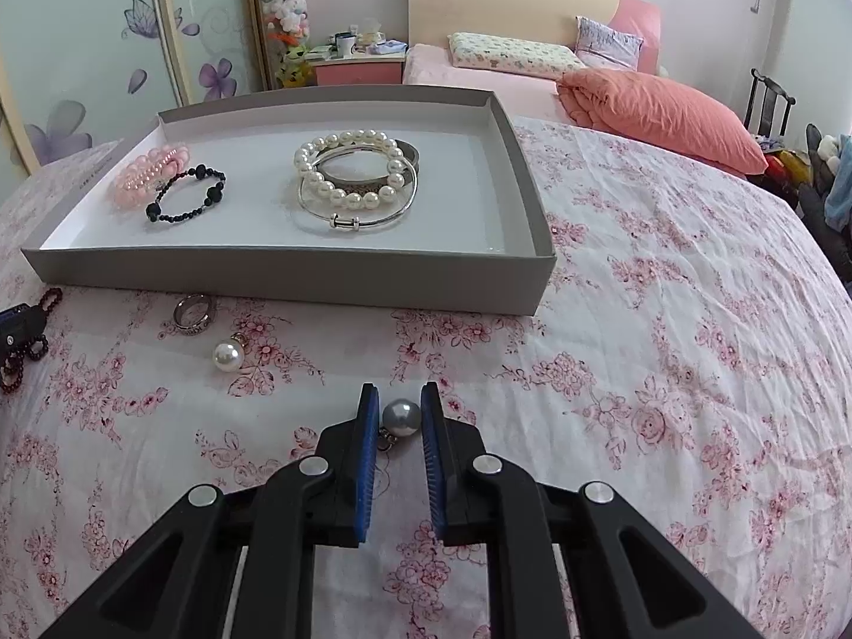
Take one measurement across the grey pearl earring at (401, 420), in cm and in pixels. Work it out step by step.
Actual size ≈ 1.3 cm
Edge pixels: (401, 398), (401, 436)
Apparent size = 436 - 398 = 38 px
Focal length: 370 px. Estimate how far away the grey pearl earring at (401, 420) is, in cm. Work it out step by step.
Depth = focal length * actual size / apparent size = 370 * 1.3 / 38 = 12.7 cm
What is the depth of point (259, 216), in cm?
19.9
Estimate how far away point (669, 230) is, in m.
0.197
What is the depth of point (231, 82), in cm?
149.1
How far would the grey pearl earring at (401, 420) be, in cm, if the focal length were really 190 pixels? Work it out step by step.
Depth = focal length * actual size / apparent size = 190 * 1.3 / 38 = 6.5 cm
